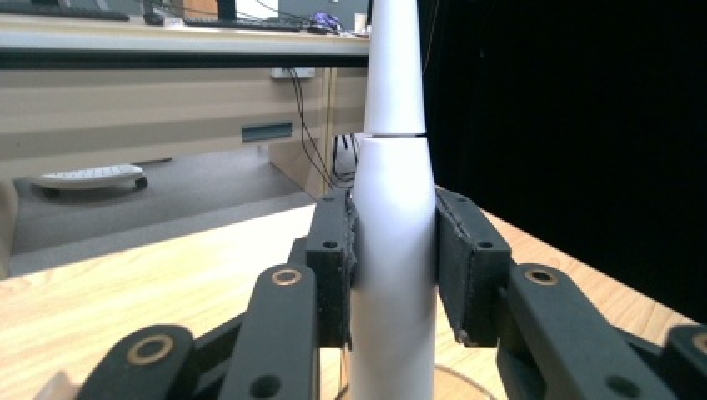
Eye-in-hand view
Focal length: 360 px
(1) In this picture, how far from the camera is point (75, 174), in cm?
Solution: Around 144.1 cm
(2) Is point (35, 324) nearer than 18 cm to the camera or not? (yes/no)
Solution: No
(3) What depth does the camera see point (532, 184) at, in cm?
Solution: Around 90.6 cm
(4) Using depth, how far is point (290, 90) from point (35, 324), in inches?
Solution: Around 47.3 in
